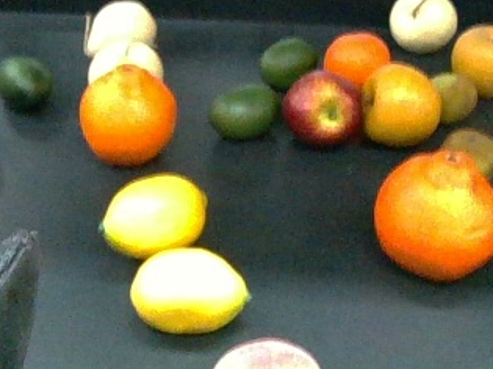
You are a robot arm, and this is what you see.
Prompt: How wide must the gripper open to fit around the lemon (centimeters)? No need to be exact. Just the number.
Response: 9

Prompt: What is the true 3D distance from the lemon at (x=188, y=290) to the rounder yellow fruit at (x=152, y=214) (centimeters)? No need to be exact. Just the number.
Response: 9

